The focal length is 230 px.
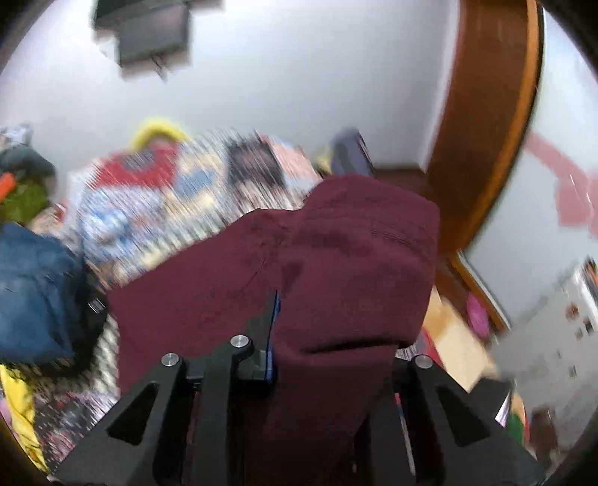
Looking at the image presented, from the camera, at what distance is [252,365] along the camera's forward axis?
65mm

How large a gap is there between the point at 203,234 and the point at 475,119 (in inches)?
74.93

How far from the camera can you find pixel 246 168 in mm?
513

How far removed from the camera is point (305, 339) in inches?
2.74

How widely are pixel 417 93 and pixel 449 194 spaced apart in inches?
34.93

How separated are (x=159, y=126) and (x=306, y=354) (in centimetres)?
139.7

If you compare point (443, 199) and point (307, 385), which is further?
point (443, 199)

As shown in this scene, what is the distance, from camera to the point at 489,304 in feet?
2.72

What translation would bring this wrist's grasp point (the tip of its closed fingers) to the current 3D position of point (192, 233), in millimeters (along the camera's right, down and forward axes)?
(-197, -50, 263)

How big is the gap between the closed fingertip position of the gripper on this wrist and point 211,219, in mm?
341

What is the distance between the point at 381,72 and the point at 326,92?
1.499ft

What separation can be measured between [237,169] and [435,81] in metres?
1.92

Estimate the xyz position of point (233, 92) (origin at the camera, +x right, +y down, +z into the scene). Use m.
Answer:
(-0.372, -0.830, 1.050)

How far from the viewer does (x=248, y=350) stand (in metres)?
0.07

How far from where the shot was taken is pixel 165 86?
34.22 inches

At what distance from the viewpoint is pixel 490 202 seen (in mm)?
775

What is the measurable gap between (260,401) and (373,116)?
1763 millimetres

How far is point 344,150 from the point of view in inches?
53.29

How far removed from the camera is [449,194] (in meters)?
1.63

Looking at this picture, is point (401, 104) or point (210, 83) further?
point (401, 104)

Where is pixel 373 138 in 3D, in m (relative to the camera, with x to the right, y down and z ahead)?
(0.559, -0.788, 1.574)

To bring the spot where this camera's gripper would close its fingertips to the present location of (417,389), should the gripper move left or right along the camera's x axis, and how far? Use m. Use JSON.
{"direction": "right", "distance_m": 0.037}

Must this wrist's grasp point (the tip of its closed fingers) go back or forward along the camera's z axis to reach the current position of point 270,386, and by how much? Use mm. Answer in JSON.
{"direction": "back", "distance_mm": 68}

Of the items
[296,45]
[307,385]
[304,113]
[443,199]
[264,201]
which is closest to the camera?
[307,385]

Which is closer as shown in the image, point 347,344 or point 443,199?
point 347,344

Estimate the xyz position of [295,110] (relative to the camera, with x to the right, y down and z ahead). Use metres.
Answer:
(-0.030, -0.802, 1.254)

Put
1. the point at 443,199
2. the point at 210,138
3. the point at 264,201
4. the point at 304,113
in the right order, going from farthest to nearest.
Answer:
the point at 443,199 → the point at 304,113 → the point at 210,138 → the point at 264,201
